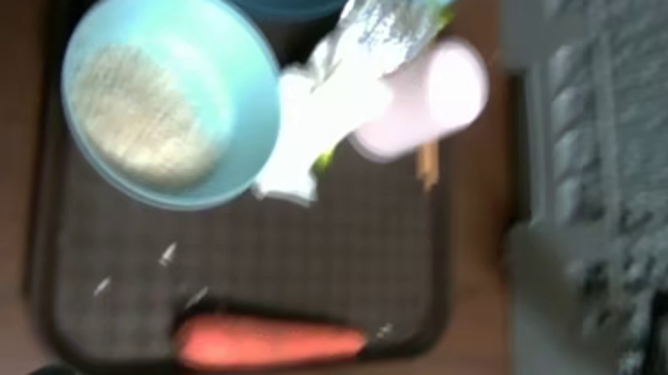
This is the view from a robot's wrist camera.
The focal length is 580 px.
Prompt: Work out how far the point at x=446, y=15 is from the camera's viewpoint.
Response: 0.518m

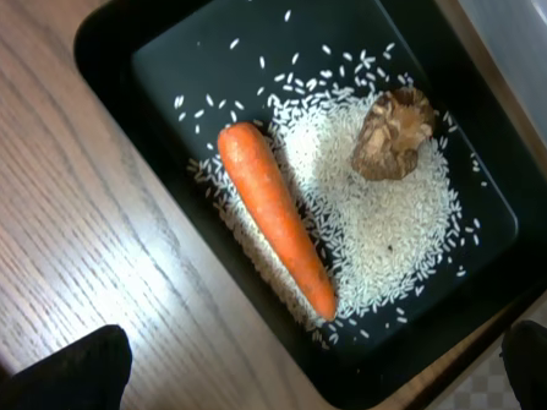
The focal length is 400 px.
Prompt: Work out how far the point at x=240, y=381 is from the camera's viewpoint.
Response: 0.270m

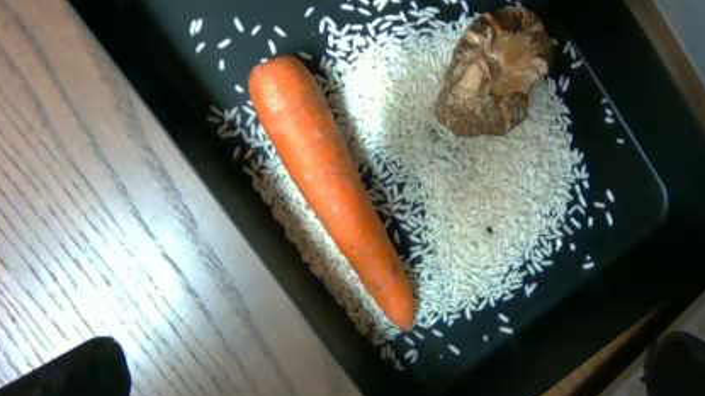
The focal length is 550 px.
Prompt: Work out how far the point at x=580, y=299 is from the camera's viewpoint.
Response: 0.270m

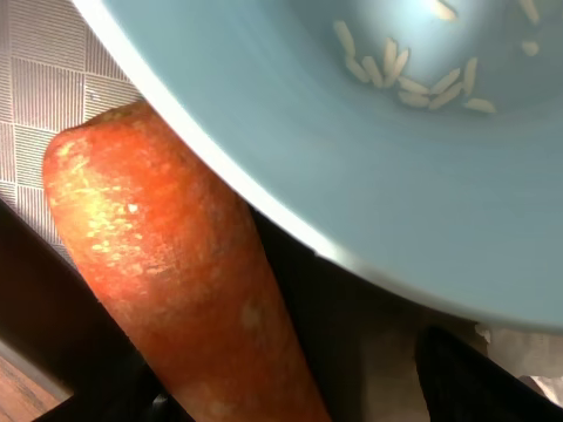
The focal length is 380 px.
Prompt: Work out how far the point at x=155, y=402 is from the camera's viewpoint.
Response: 0.081m

